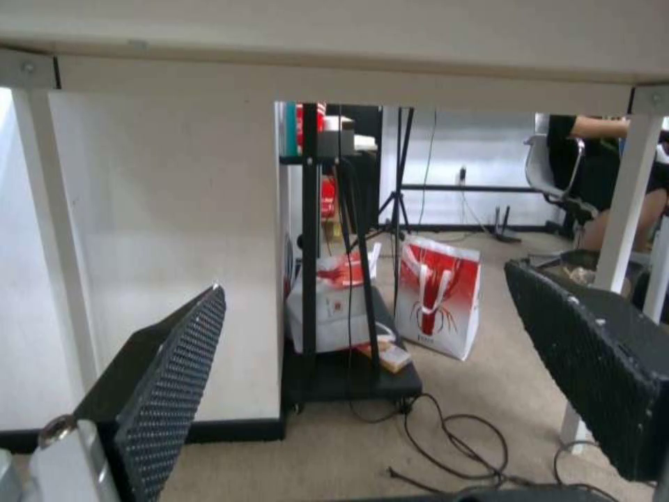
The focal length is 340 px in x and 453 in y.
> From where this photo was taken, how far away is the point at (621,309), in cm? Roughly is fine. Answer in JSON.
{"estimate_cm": 8}
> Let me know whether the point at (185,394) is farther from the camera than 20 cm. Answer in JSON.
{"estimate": false}
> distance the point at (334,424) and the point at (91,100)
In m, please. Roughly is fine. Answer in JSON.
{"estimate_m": 0.85}
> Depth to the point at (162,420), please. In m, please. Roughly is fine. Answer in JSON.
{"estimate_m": 0.08}
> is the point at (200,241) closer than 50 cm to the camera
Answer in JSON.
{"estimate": false}
